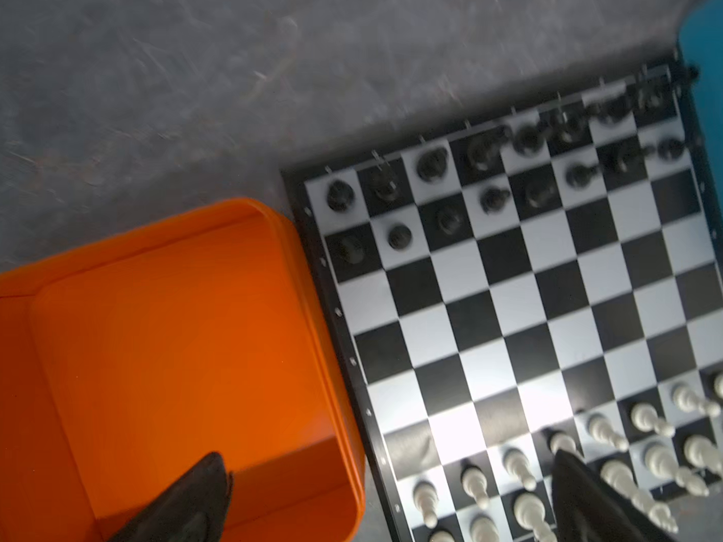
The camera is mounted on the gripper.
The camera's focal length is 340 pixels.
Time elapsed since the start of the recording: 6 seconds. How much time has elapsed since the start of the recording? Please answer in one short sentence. The elapsed time is 6 seconds.
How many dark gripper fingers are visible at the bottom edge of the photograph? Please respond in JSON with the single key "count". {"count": 2}
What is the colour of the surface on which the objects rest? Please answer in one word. Grey
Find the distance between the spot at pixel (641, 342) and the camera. 21.5 cm
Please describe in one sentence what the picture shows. The picture shows an overhead view of a chessboard set with black and white pieces, beside an open orange tray.
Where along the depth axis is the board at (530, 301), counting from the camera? 21.7 cm
